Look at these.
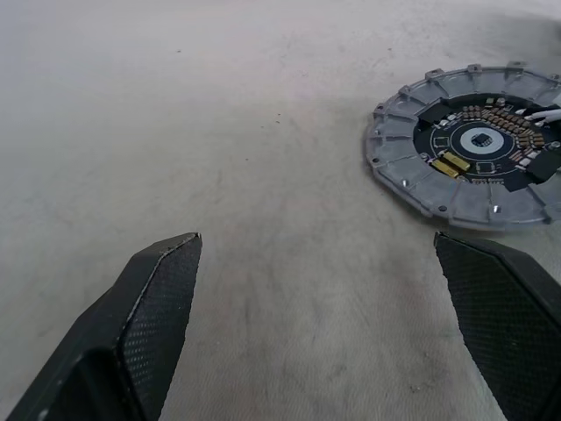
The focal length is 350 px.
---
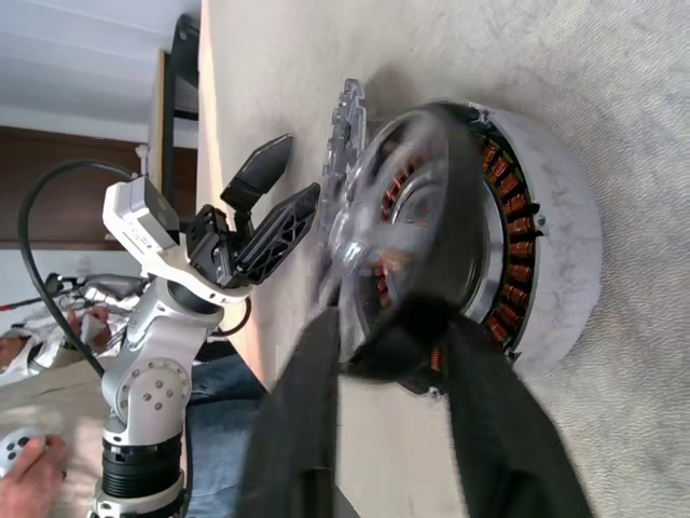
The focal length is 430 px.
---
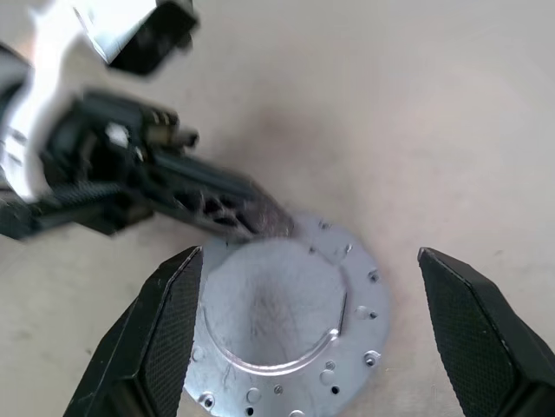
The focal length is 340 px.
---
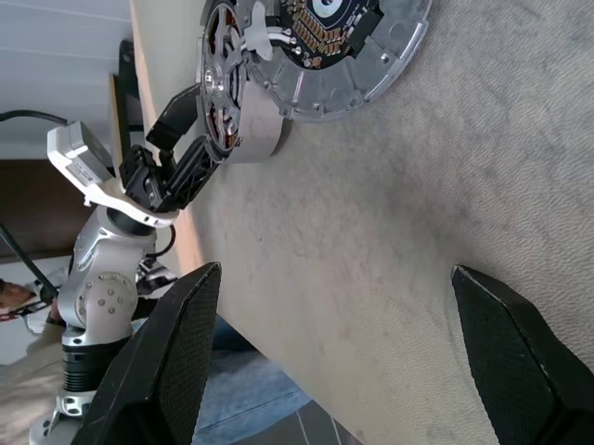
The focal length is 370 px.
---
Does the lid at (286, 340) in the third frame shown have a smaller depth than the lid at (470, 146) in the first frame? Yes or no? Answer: no
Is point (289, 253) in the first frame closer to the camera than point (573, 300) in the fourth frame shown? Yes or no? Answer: no
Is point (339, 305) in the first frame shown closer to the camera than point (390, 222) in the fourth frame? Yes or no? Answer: yes
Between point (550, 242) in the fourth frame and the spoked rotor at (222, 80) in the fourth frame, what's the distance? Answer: about 16.8 centimeters
